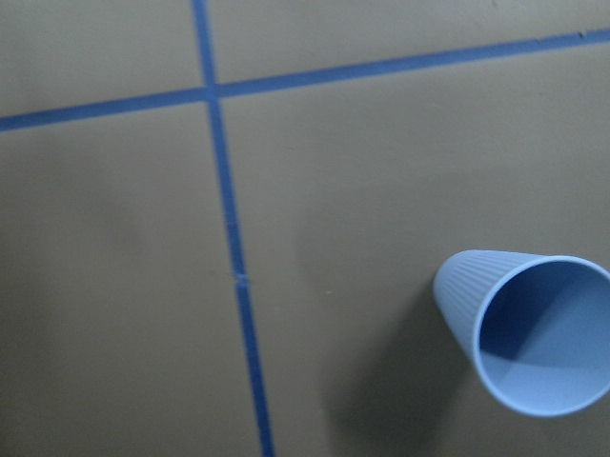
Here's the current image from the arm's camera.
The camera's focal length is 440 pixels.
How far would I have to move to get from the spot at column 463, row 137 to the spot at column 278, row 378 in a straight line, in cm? About 22.4cm, straight-line.
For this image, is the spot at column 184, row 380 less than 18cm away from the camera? nope
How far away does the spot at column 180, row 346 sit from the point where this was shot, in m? Somewhere near 0.329m.
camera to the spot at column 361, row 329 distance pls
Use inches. I'd estimate 13.1in.
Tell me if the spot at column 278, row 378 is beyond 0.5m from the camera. nope
